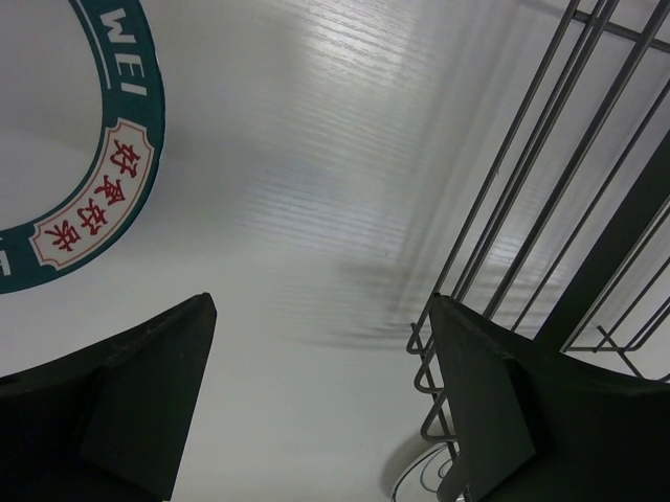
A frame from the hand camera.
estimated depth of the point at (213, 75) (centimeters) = 16.3
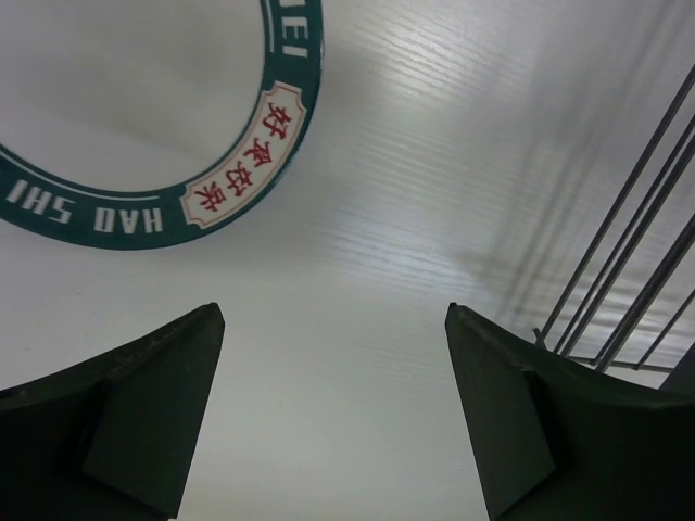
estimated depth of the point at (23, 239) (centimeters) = 20.6
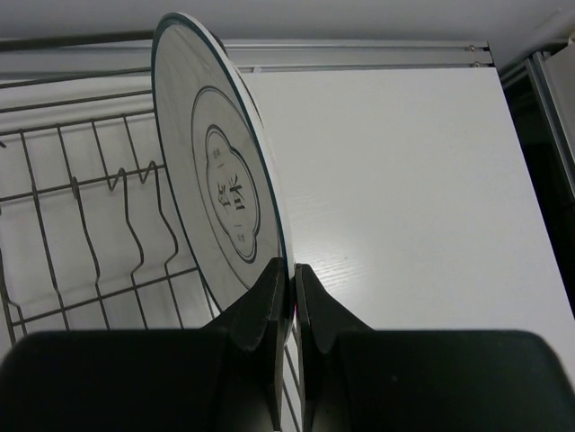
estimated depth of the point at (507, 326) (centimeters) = 47.0
